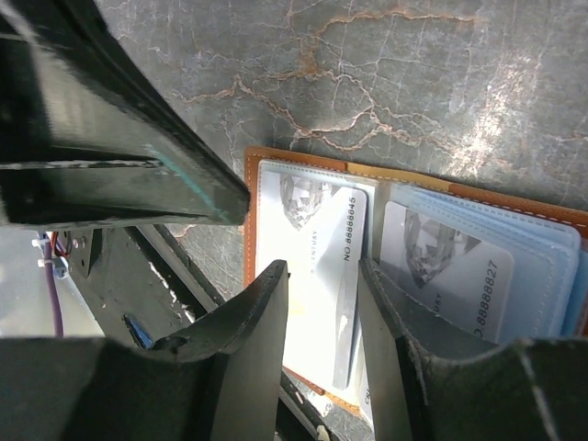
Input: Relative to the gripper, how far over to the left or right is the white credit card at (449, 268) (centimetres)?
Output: I'd say 4.1 cm right.
